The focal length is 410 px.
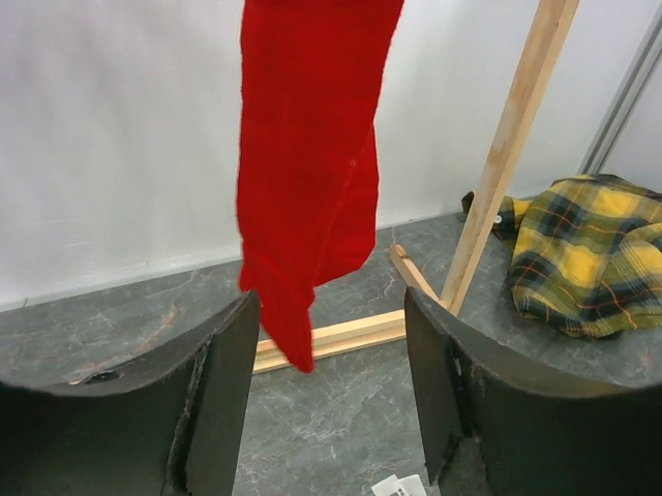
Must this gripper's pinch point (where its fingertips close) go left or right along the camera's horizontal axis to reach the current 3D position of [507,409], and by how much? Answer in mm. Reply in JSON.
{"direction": "right", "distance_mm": 27}

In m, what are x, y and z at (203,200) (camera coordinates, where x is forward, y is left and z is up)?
(0.519, 0.172, 0.063)

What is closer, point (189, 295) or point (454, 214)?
point (189, 295)

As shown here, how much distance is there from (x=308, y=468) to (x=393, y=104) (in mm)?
449

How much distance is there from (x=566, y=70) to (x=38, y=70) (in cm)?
70.2

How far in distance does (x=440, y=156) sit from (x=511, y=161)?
309 mm

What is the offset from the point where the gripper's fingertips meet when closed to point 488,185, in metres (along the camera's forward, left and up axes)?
(0.210, -0.137, 0.076)

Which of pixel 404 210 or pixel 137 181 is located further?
pixel 404 210

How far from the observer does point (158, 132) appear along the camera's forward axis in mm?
449

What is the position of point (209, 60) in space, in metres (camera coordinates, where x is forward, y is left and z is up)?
(0.427, 0.136, 0.201)

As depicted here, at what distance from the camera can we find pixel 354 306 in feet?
1.666

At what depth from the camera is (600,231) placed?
55.1 cm

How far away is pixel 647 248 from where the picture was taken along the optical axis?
50.6 cm

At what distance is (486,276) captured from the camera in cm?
56.9

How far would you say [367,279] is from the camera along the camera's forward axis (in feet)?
1.798

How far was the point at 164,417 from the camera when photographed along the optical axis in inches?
2.65

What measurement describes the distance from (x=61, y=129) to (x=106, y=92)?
2.38 inches

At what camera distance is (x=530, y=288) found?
1.587ft

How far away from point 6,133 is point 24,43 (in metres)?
0.090

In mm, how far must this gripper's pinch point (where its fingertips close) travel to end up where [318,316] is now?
347

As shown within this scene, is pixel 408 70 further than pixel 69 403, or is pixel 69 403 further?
pixel 408 70

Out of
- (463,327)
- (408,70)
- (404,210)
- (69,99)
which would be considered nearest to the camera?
(463,327)

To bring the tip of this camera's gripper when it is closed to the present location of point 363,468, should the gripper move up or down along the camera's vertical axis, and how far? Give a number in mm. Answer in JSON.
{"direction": "down", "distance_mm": 176}

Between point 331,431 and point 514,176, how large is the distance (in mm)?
577

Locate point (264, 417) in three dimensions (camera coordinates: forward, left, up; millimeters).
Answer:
(386, 70, -161)

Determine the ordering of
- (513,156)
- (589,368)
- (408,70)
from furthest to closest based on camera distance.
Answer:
(408,70) > (589,368) > (513,156)

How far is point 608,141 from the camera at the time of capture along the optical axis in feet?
2.474
